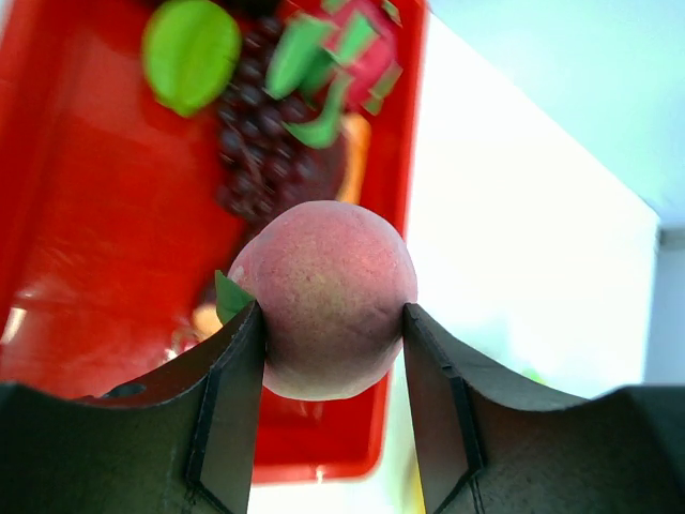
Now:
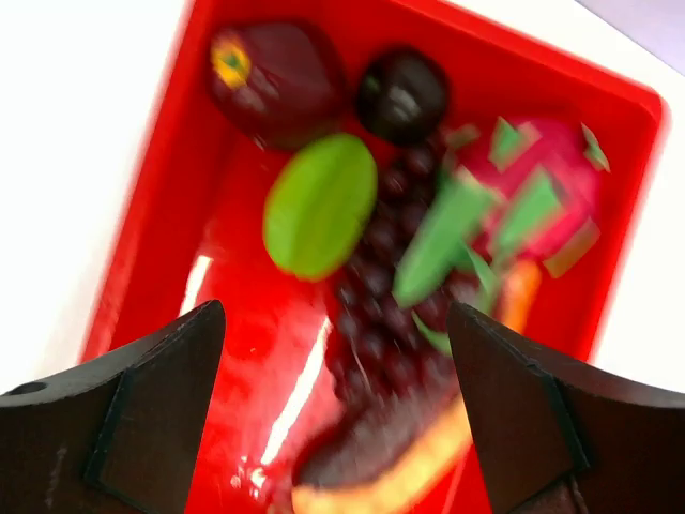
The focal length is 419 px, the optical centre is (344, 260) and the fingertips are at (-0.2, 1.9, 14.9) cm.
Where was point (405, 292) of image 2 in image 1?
[277, 89]
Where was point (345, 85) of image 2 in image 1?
out of view
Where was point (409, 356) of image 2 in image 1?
[285, 160]
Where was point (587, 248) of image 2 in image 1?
[394, 81]
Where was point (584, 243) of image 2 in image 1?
[393, 77]
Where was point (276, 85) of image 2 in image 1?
out of view
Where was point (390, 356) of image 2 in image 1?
[270, 159]
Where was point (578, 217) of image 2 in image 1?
[387, 55]
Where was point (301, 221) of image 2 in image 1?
[179, 55]
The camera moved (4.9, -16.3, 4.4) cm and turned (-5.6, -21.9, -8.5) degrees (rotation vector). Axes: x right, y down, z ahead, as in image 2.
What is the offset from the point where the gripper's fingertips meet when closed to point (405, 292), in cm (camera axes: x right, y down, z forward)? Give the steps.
Match in image 1: (277, 89)
Lens distortion: small
Corrected for the turn = (277, 89) rotated by (5.6, 21.9, 8.5) degrees = (471, 37)
Parallax in y = 37 − 292 = -255 px
Pixels from centre = 37 − 260 = -223 px
Depth = (focal length × move down − pixels from centre × move ahead) / parallax = (419 × (-16.3) − (-223) × 4.4) / (-255) = (-6829.7 − (-981.2)) / (-255) = -5848.5 / (-255) = 22.9 cm
Right of the camera = (x − centre x) × depth / focal length = (405 − 344) × 22.9 / 419 = 3.3 cm
Down from the camera = (y − centre y) × depth / focal length = (292 − 260) × 22.9 / 419 = 1.7 cm
From the fingertips = (right, down, depth) − fingertips = (3.3, 1.7, 22.9) − (-0.2, 1.9, 14.9) = (3.5, -0.2, 8.0) cm
Is that point where the fingertips would close? no
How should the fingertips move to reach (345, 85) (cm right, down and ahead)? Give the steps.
Match in image 1: out of view, so can't triangulate
Depth ≈ 24.1 cm
Right of the camera = (x − centre x) × depth / focal length = (345 − 344) × 24.1 / 419 = 0.1 cm
Down from the camera = (y − centre y) × depth / focal length = (85 − 260) × 24.1 / 419 = -10.1 cm
From the fingertips = (right, down, depth) − fingertips = (0.1, -10.1, 24.1) − (-0.2, 1.9, 14.9) = (0.3, -12.0, 9.2) cm
Is that point where the fingertips would close? no
